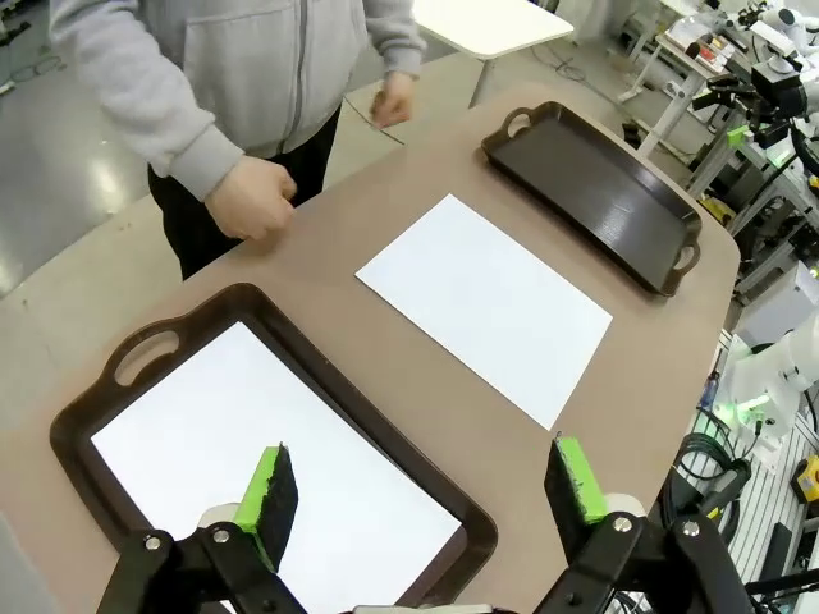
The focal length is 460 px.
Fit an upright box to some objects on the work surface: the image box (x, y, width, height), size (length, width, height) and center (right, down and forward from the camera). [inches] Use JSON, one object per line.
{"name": "brown plastic tray", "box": [50, 284, 448, 322], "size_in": [16.5, 11.5, 0.9], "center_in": [-5.8, 6.9, 15.5]}

